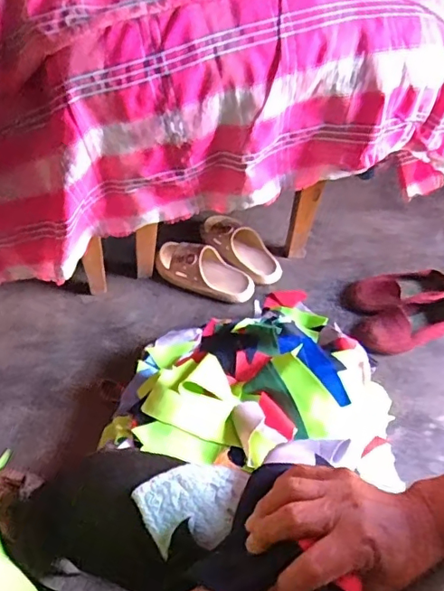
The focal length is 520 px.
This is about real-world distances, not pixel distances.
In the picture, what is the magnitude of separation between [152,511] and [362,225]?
3.233 feet

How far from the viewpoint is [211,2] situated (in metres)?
0.641

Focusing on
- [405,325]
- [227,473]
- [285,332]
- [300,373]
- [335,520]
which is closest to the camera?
[335,520]

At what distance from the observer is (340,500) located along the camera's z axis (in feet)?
1.245

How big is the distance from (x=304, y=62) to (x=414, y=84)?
185 mm

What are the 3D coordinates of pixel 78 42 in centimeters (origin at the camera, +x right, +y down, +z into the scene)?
(-17.6, -31.1, 62.3)

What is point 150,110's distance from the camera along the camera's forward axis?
68.2 centimetres

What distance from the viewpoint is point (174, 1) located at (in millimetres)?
638

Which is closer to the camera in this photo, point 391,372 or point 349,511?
point 349,511

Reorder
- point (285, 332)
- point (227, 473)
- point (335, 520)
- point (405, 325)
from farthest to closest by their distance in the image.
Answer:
point (405, 325), point (285, 332), point (227, 473), point (335, 520)

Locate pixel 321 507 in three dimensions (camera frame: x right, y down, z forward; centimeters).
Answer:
(6.9, 14.7, 37.4)

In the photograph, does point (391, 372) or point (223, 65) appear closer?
point (223, 65)

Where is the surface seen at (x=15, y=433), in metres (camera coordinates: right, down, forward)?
(-0.352, 0.235, 0.892)

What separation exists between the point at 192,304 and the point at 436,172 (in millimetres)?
531

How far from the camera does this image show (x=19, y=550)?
72.5 centimetres

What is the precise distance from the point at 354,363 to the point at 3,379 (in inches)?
24.63

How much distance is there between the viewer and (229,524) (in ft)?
1.410

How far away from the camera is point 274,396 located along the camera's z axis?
0.846m

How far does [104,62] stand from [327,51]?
295 mm

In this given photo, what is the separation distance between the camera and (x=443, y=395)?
1.020m

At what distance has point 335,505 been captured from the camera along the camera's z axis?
1.233 ft

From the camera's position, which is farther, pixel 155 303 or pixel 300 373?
pixel 155 303

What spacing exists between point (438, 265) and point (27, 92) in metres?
0.964
